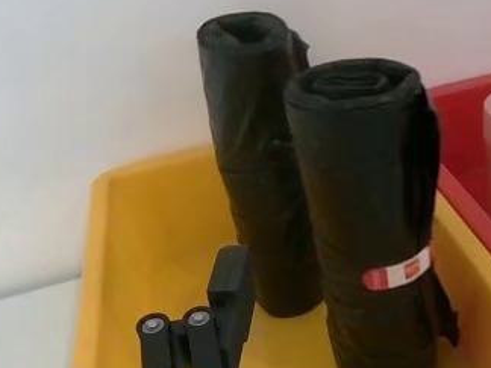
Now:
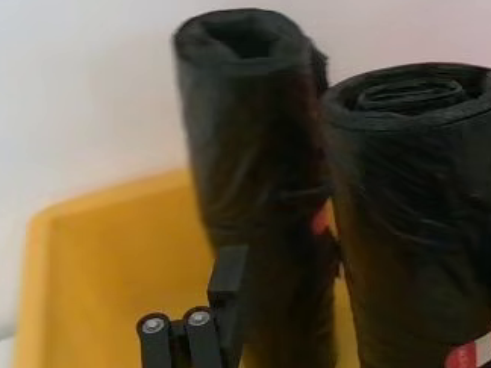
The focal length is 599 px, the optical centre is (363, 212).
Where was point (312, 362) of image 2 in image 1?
[306, 287]
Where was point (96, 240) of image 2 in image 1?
[143, 197]
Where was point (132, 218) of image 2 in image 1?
[170, 181]
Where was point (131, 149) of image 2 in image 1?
[169, 125]
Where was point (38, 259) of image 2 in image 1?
[100, 208]
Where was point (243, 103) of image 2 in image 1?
[243, 75]
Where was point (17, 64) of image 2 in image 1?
[88, 60]
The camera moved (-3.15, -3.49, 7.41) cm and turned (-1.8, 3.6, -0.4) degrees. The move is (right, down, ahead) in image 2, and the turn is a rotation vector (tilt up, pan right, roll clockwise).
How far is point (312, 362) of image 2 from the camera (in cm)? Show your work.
In image 1: (306, 287)
Lens distortion: small
Without the rotation = (306, 287) rotated by (1.8, -3.6, 0.4) degrees = (268, 268)
Disparity in y = 268 - 362 = -94 px
Pixels from centre = 268 - 212 = 56 px
Depth = (focal length * move down - pixels from centre * move ahead) / disparity = (599 * (-3.49) - 56 * 7.41) / (-94) = (-2090.51 - 414.96) / (-94) = -2505.47 / (-94) = 26.7 cm
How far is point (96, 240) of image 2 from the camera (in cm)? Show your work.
In image 1: (143, 197)
Lens distortion: small
Without the rotation = (143, 197) rotated by (1.8, -3.6, 0.4) degrees = (99, 176)
Disparity in y = 176 - 240 = -64 px
Pixels from centre = 176 - 212 = -36 px
Depth = (focal length * move down - pixels from centre * move ahead) / disparity = (599 * (-3.49) - (-36) * 7.41) / (-64) = (-2090.51 - (-266.76)) / (-64) = -1823.75 / (-64) = 28.5 cm
